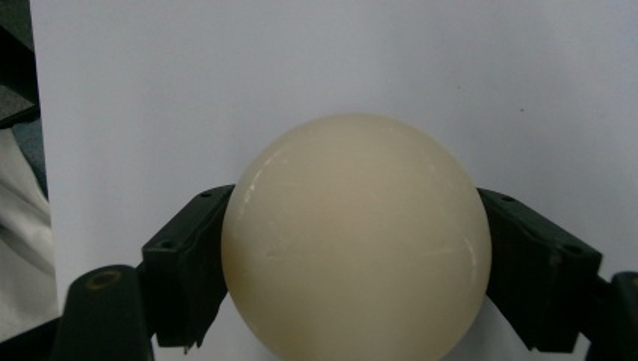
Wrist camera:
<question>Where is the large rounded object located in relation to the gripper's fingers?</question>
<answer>The large rounded object is between the two fingers of the gripper.</answer>
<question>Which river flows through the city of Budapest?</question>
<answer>The Danube</answer>
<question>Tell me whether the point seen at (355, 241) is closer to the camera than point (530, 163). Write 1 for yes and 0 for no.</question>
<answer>1</answer>
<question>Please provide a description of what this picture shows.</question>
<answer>The picture shows a smooth, cream-coloured, ball-like object between two black gripper fingers, with a plain white surface behind it and some grey fabric-like material at the left edge.</answer>
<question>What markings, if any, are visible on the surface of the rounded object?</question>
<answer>The surface bears a few faint, pale, scratch-like marks.</answer>
